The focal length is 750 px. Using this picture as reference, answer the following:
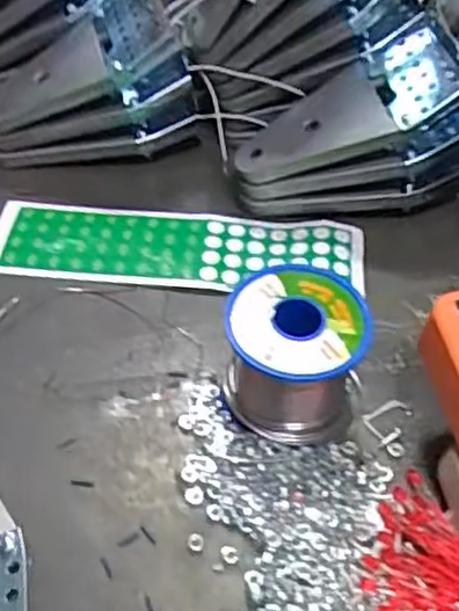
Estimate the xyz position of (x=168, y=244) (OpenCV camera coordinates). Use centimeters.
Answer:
(-3.7, -3.7, 45.8)

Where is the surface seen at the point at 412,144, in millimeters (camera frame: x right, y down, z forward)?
(106, -94, 440)

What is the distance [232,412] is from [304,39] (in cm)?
24.4

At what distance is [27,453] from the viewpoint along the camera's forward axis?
0.359 m

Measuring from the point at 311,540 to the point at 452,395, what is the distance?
3.44 inches

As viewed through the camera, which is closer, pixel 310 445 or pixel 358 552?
pixel 358 552

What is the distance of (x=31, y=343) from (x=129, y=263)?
0.077 metres

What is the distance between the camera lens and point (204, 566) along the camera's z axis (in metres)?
0.327

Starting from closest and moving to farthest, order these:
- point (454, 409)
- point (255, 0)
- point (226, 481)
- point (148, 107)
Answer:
1. point (454, 409)
2. point (226, 481)
3. point (255, 0)
4. point (148, 107)

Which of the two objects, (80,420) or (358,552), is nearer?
(358,552)

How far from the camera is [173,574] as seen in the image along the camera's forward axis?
325mm

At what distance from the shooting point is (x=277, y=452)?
359 mm

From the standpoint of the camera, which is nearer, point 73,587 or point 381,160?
point 73,587

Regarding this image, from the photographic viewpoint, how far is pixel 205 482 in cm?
35.1

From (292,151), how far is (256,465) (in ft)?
0.643

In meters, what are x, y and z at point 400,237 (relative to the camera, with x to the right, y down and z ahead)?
(0.110, -0.044, 0.488)

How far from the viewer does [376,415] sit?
14.97 inches

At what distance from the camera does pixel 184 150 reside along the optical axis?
1.712 feet

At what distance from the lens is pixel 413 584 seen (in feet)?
1.017

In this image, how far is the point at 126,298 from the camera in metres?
0.431

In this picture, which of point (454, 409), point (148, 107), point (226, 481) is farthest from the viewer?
point (148, 107)

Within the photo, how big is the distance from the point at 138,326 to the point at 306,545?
0.506 ft

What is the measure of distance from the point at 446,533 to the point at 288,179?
230 mm
